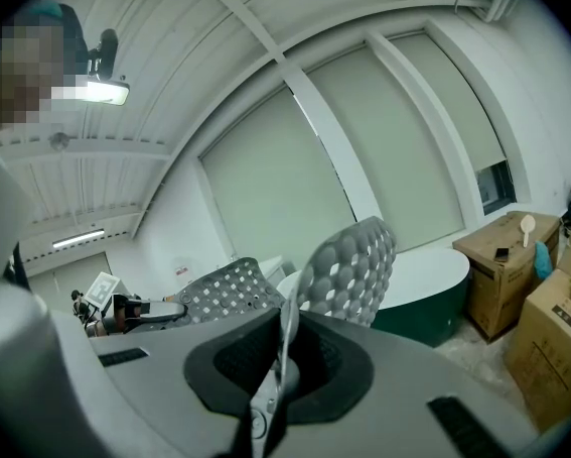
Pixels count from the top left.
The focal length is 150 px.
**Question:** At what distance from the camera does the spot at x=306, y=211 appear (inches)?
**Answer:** around 60.7 inches

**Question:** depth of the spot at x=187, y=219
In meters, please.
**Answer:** around 2.135 meters

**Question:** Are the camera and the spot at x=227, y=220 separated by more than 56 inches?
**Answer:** yes

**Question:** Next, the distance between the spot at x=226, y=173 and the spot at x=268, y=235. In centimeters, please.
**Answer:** around 100.3 centimeters

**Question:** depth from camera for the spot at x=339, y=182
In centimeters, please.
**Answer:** around 136.3 centimeters

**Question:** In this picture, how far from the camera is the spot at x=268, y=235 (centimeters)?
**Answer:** around 177.4 centimeters

